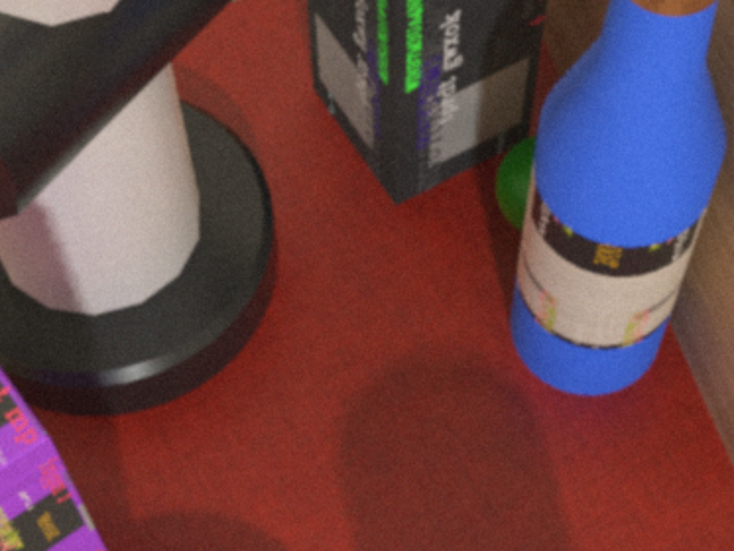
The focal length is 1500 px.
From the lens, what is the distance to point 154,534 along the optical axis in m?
0.56

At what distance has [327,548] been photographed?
558 mm

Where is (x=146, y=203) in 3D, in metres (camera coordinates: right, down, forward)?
(-0.077, -0.025, 0.524)

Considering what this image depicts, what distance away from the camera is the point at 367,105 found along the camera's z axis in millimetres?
600

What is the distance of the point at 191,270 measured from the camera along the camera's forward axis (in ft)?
1.89

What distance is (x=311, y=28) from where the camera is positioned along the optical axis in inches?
24.37

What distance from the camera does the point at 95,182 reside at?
495mm

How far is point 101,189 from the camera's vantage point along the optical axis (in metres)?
0.50

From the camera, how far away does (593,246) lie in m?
0.49

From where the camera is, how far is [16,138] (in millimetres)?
414
